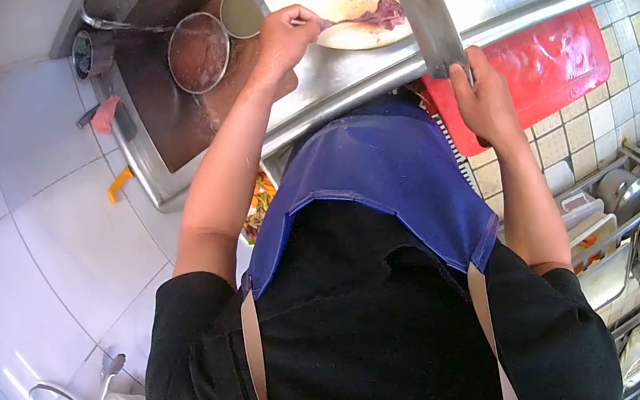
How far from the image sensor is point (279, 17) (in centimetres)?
34.1

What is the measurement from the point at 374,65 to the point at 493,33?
0.822ft

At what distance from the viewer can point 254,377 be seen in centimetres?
16.3

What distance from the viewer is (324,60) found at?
55.6 centimetres

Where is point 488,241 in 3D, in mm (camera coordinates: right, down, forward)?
(135, 38, 203)

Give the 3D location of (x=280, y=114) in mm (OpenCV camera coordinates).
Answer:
(-86, -178, 584)

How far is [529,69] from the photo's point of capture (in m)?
0.608

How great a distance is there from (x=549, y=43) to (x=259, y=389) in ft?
3.281

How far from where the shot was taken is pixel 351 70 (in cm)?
54.3

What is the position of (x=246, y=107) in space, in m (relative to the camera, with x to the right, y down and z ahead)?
(-0.100, -0.119, 0.357)

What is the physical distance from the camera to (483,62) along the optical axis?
29.1 cm

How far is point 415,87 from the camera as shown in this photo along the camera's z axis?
0.797 metres

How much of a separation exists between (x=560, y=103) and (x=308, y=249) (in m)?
0.910

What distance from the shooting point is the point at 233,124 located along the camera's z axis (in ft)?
1.166

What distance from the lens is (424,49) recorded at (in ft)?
1.202
